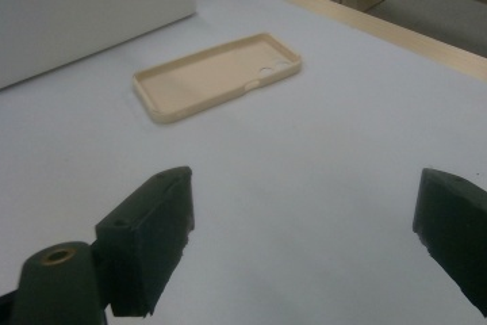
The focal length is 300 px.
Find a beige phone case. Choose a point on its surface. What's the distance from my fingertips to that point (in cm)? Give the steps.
Where the fingertips would meet: pixel (300, 179), depth ≈ 11.2 cm
Beige phone case: pixel (214, 76), depth ≈ 31.4 cm
Ahead = object depth - fingertip depth = 31.4 - 11.2 = 20.2 cm
Right of the fingertips ≈ -7.6 cm
Down from the fingertips ≈ -9.8 cm
Straight-line distance = √(ahead² + right² + down²) = √(20.2² + (-7.6)² + (-9.8)²) = 23.7 cm
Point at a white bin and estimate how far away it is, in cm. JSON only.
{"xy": [72, 31], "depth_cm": 30.2}
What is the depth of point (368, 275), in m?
0.187
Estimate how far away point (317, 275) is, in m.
0.187
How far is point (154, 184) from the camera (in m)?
0.083
